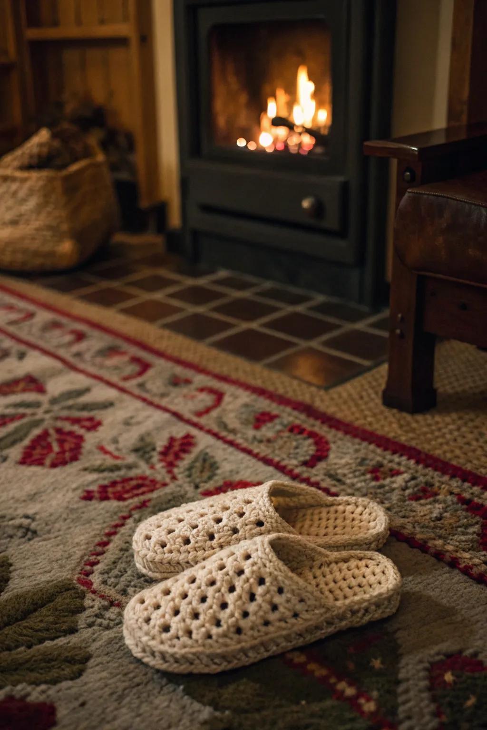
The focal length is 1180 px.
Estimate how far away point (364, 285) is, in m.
2.066
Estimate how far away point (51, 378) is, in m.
1.793
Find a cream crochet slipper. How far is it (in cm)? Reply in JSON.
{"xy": [257, 604], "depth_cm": 119.9}
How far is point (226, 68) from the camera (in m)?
2.254
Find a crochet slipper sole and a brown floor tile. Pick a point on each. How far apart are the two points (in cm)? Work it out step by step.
Crochet slipper sole: at (257, 647), depth ~ 120.0 cm
Brown floor tile: at (316, 366), depth ~ 182.4 cm
Offset in the image plane ~ 30.0 cm
Depth offset = 182.4 - 120.0 = 62.4 cm
Distance = sqrt(offset in the image plane**2 + depth offset**2) = sqrt(30.0**2 + 62.4**2) = 69.2 cm
